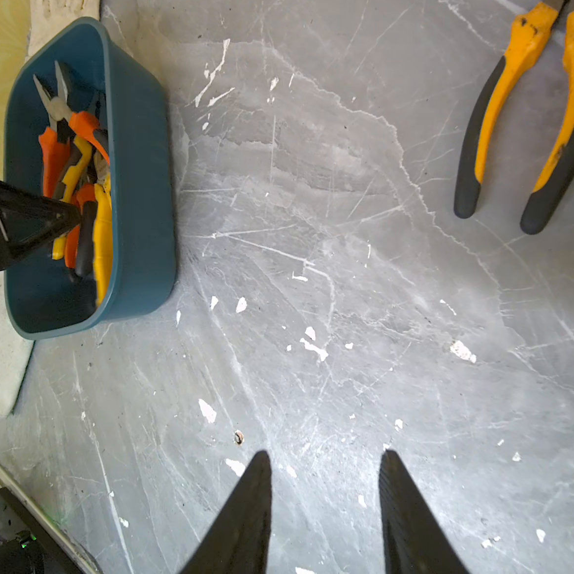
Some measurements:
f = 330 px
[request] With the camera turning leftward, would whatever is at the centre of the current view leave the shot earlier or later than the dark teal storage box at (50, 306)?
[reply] Earlier.
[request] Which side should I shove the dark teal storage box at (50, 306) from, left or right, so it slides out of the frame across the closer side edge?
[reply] Right.
